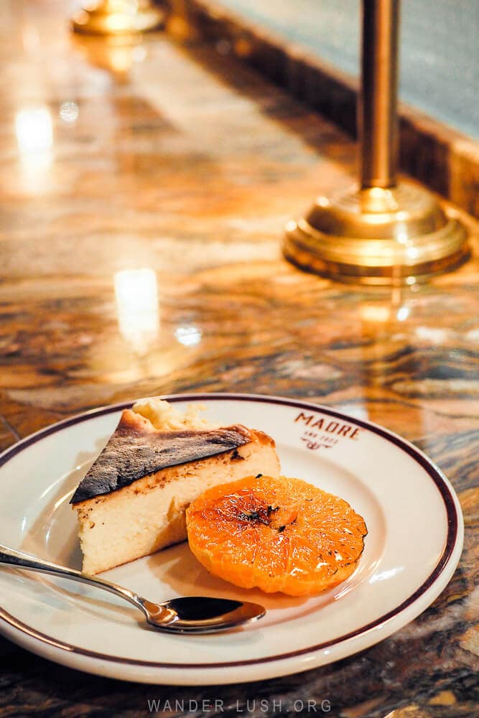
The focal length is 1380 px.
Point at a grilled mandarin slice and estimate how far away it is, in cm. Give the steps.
Position in the image: (275, 535)
Edge pixels: (187, 523), (363, 546)
Apparent span = sqrt((363 - 187)**2 + (546 - 523)**2) = 177 px
Actual span ~ 7.0 cm
Distance = focal length * actual span / apparent span = 1380 * 7.0 / 177 = 54.6 cm
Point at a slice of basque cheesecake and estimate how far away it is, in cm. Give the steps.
Position in the image: (159, 479)
Edge pixels: (79, 534), (241, 425)
Apparent span = sqrt((241 - 79)**2 + (534 - 425)**2) = 195 px
Actual span ~ 8.3 cm
Distance = focal length * actual span / apparent span = 1380 * 8.3 / 195 = 58.7 cm
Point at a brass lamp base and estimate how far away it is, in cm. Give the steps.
Position in the image: (378, 237)
Edge pixels: (286, 238), (465, 235)
Apparent span = sqrt((465 - 286)**2 + (238 - 235)**2) = 179 px
Actual span ~ 11.5 cm
Distance = focal length * actual span / apparent span = 1380 * 11.5 / 179 = 88.7 cm
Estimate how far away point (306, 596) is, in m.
0.538
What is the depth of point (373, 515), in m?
0.581
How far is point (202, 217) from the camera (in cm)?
103.0
